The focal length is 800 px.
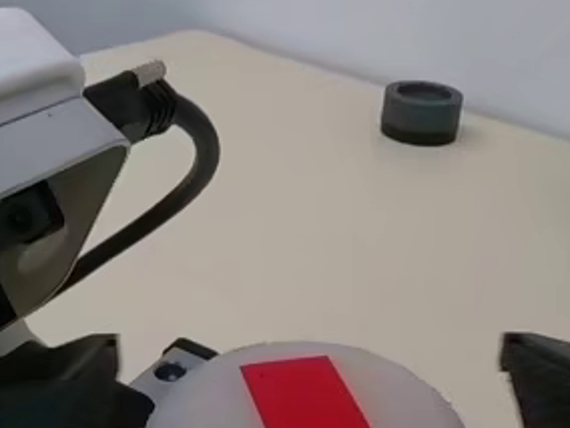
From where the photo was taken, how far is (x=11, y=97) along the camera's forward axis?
116mm

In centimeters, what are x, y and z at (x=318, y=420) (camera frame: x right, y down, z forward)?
(0.4, 2.6, 9.6)

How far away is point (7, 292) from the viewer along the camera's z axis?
13.2 cm

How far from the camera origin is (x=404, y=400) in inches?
3.97

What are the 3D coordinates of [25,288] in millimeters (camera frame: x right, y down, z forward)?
(-46, 13, 137)

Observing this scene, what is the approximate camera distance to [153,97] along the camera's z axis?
147 millimetres

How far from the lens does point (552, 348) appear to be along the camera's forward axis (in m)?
0.091

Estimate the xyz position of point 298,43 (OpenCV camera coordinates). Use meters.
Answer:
(0.012, -0.177, 0.852)

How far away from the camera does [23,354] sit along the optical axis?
0.154 m

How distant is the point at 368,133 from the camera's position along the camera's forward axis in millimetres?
686

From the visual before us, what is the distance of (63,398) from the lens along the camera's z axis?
0.258ft

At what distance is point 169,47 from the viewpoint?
0.873 metres
